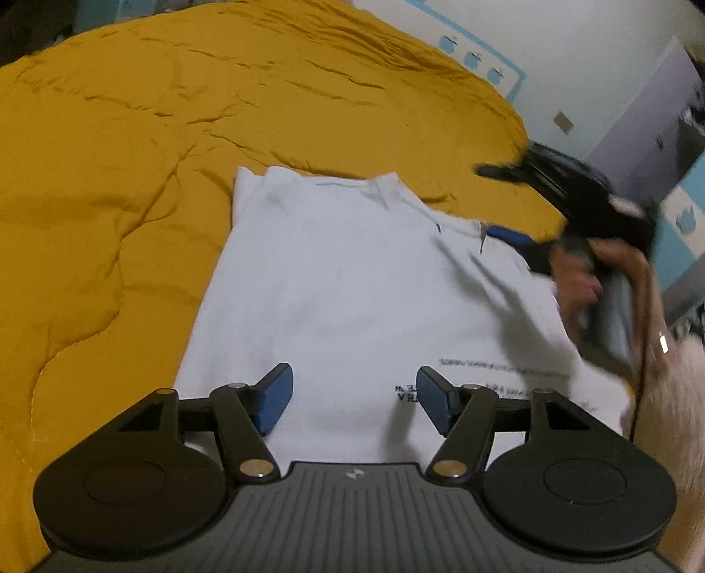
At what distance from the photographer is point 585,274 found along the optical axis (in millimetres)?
223

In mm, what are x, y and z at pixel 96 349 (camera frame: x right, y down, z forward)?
(-128, 26, 126)

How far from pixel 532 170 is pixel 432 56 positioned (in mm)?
1525

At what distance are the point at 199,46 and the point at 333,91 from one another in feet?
1.03

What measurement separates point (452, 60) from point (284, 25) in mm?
907

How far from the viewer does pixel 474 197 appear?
551 mm

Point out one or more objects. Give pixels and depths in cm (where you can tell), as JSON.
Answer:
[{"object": "mustard-yellow quilted bedspread", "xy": [131, 176], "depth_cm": 20.5}, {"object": "white T-shirt", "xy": [352, 282]}]

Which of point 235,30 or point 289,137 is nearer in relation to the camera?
point 289,137

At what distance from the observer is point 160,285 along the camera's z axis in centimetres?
17.1

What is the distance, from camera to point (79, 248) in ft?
0.47

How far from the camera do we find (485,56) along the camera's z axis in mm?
1477

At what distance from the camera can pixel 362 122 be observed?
538mm

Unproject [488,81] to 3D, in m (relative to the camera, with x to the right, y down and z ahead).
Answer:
(0.819, -1.324, 1.585)

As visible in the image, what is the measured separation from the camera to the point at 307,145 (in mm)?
379

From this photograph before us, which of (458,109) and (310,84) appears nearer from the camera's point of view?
(310,84)

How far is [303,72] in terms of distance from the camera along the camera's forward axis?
644 millimetres

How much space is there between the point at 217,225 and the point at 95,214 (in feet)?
0.31
